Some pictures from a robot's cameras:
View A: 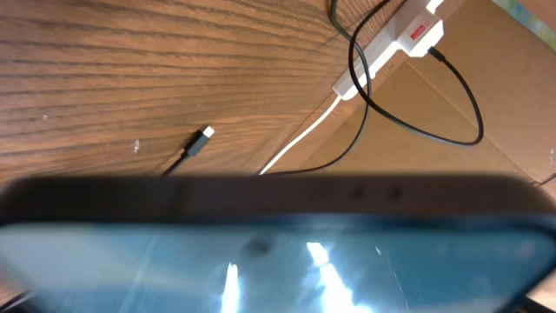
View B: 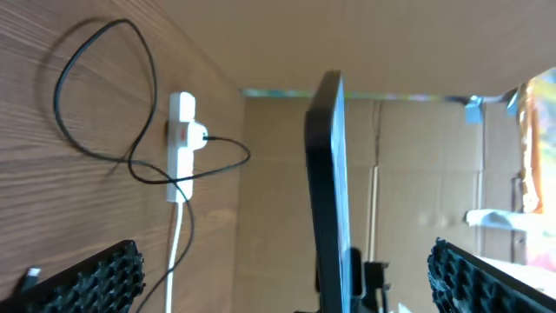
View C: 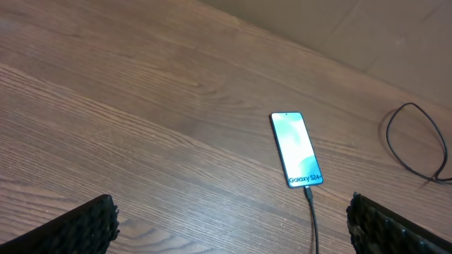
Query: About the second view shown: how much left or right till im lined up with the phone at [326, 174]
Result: Right: 1.4 centimetres
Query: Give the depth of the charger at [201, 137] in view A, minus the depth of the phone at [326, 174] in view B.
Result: 14.9 centimetres
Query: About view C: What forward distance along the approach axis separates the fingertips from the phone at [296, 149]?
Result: ~32.1 centimetres
